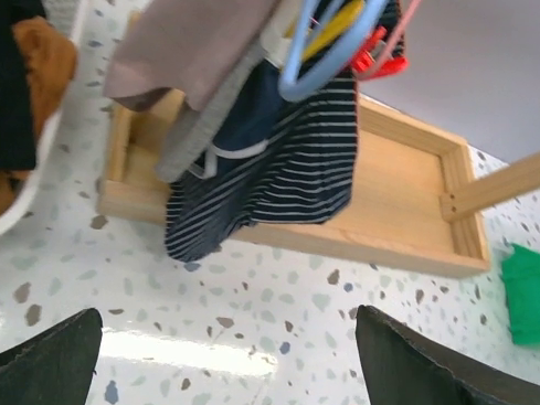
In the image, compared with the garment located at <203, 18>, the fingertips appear lower.
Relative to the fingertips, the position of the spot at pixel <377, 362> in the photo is lower.
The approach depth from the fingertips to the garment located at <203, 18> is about 6.1in.
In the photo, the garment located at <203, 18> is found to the left of the gripper.
